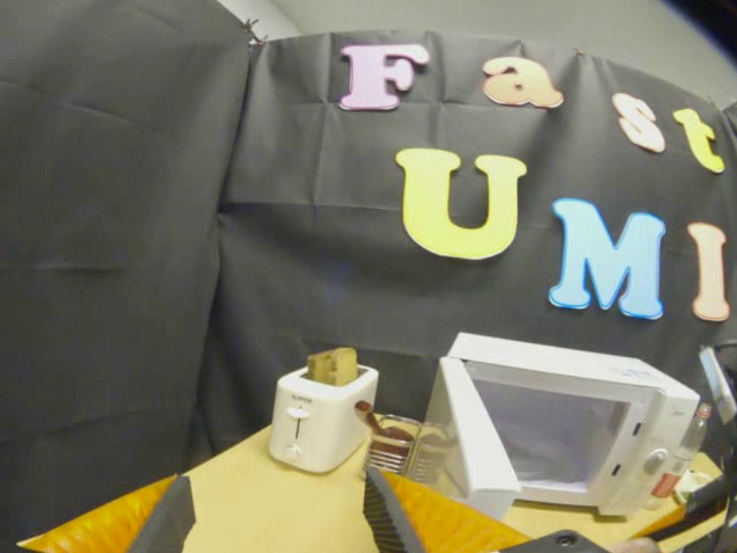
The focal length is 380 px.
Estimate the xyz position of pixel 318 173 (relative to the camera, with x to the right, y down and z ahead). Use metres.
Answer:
(-0.133, -0.342, 1.035)

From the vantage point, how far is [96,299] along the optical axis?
0.60m

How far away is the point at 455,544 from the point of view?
0.251 ft

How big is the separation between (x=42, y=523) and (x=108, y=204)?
0.82 metres

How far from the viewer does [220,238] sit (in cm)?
100.9

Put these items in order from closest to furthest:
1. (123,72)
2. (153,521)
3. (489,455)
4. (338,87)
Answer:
(153,521), (489,455), (123,72), (338,87)

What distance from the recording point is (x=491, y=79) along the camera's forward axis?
3.387 feet

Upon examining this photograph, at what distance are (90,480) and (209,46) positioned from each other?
4.622ft

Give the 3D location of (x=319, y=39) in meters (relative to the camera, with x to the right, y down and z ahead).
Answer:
(-0.113, -1.054, 1.164)

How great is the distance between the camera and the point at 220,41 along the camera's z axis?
0.93 metres

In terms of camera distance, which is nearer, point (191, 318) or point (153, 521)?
point (153, 521)

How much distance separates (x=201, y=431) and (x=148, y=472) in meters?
0.24

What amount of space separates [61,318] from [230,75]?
0.98m

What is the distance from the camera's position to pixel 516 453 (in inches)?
19.63

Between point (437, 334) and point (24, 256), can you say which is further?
point (437, 334)

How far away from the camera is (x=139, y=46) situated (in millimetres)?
626

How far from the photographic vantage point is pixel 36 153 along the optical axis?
43.8 cm
